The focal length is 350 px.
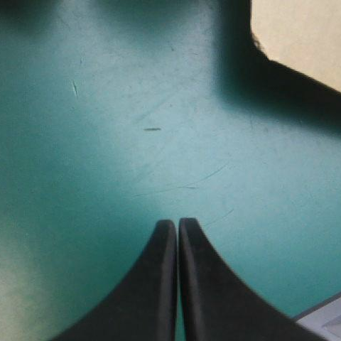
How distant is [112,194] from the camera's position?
198 mm

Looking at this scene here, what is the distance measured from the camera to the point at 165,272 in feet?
0.279

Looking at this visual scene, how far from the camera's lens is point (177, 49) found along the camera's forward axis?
0.213 m

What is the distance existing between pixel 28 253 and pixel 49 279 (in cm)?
1.8

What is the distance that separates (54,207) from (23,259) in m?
0.030

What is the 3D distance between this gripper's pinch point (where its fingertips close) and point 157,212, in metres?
0.078

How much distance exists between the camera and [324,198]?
0.683ft

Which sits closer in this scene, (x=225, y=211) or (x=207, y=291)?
(x=207, y=291)

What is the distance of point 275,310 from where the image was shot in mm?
68

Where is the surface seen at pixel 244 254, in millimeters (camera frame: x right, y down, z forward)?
(41, 47, 200)

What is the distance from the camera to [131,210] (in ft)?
0.649

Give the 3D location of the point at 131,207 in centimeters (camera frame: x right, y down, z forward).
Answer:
(-2.2, 2.0, 19.8)

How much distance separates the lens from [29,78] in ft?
0.665

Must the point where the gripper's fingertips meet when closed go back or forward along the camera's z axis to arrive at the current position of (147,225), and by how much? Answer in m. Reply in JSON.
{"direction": "forward", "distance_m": 0.076}

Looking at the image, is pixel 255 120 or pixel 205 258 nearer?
pixel 205 258

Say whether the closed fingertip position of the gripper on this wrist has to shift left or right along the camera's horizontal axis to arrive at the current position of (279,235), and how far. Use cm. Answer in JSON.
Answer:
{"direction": "right", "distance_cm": 5.9}

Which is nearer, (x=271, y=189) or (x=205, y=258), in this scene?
(x=205, y=258)

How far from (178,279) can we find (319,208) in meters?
0.131

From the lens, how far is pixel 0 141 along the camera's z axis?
0.645 feet

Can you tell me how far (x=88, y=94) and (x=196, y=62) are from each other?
68 millimetres

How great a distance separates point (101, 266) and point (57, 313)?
31 millimetres

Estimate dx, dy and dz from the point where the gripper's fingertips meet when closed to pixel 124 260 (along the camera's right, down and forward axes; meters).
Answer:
(-0.028, 0.024, 0.073)

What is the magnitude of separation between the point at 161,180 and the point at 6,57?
0.114 m

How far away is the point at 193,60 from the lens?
0.213m

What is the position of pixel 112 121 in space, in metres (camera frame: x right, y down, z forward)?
(-0.034, -0.028, 0.203)
